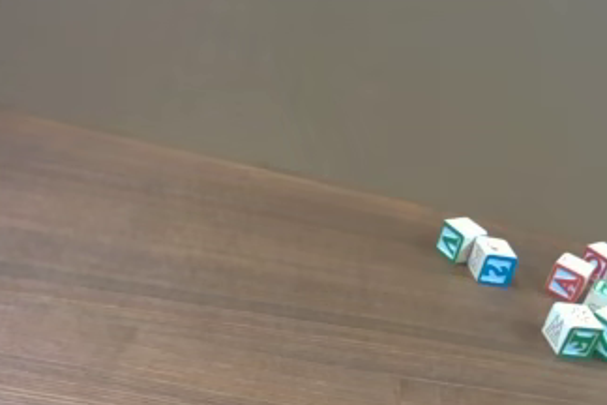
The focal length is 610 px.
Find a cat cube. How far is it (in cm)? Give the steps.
Location: (493, 257)
Opposite edges: (469, 257), (517, 265)
Apparent size = √((517 - 469)² + (265 - 257)²) = 49 px
Physical size ≈ 4.1 cm
Depth = focal length · physical size / apparent size = 610 · 4.1 / 49 = 51.0 cm
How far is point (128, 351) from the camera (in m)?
0.343
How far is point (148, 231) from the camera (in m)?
0.452
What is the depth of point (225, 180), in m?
0.561
